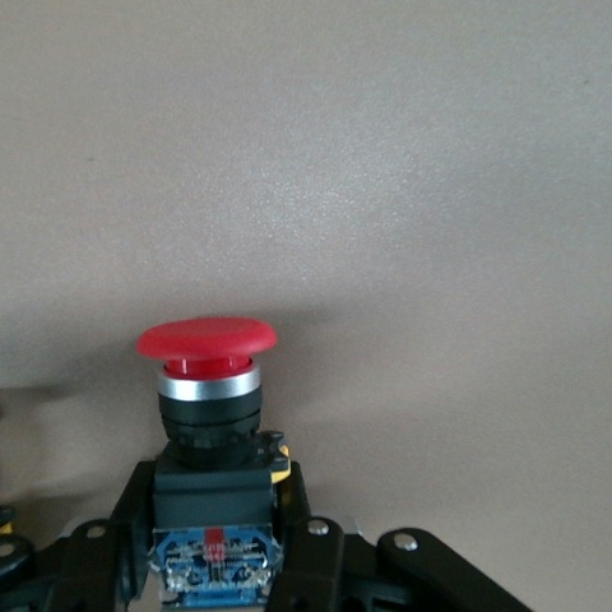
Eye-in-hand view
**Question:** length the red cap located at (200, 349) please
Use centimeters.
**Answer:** 3.6

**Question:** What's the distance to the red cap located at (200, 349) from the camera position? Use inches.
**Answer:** 5.1

